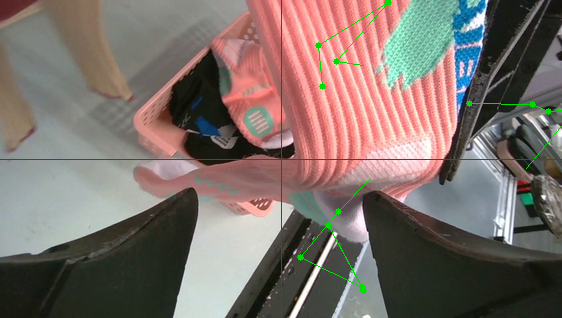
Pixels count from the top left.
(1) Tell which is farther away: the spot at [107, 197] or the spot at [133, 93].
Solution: spot at [133, 93]
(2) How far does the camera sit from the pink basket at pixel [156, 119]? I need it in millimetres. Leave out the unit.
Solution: 419
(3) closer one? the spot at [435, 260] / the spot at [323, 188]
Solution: spot at [435, 260]
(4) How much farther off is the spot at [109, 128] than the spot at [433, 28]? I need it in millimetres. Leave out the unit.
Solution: 305
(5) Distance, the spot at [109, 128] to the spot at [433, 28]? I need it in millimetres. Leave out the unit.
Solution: 423
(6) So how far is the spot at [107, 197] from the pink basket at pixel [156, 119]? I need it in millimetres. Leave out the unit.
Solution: 127
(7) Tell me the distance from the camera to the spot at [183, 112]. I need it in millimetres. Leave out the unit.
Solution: 399
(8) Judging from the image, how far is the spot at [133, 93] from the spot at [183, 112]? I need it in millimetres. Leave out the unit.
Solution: 97
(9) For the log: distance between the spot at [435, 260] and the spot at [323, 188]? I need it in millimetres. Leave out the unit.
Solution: 43
